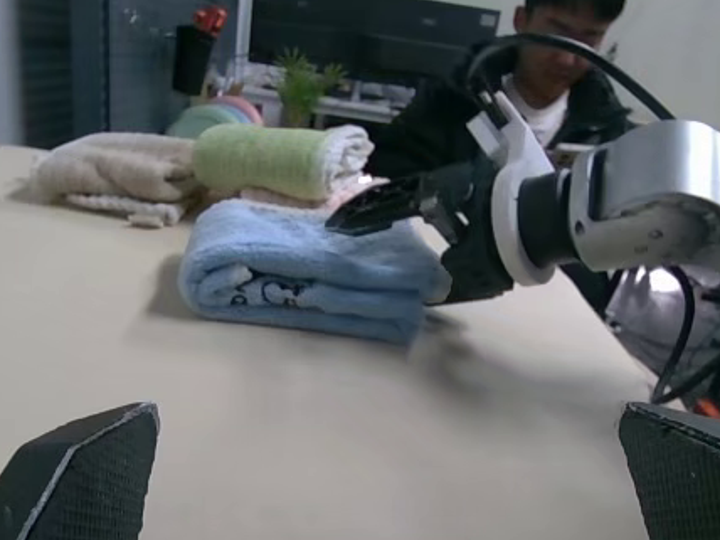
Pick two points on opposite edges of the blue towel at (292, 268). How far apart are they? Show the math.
Real span ≈ 14.8 cm
Edges: (185, 254), (447, 289)
Span in the image = √((447 − 185)² + (289 − 254)²) = 264 px
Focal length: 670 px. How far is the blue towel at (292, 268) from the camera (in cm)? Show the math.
Depth = focal length × real span / span in the image = 670 × 14.8 / 264 = 37.6 cm
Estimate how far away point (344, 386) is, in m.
0.32
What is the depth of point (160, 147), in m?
0.61
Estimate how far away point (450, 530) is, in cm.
22.7
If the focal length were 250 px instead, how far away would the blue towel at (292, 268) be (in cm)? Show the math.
Depth = focal length × real span / span in the image = 250 × 14.8 / 264 = 14.0 cm
